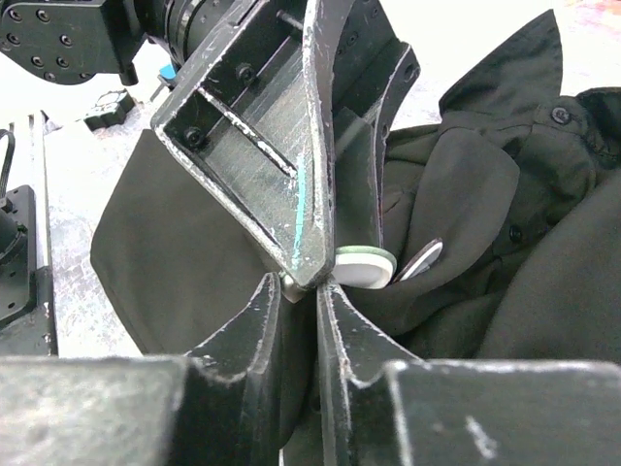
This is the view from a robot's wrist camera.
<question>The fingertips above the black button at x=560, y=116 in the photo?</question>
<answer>no</answer>
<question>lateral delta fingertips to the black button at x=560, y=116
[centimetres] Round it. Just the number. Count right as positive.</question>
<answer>17</answer>
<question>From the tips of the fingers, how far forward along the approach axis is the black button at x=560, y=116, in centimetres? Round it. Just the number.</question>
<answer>15</answer>
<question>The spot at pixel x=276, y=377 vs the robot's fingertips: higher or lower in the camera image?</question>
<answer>lower</answer>
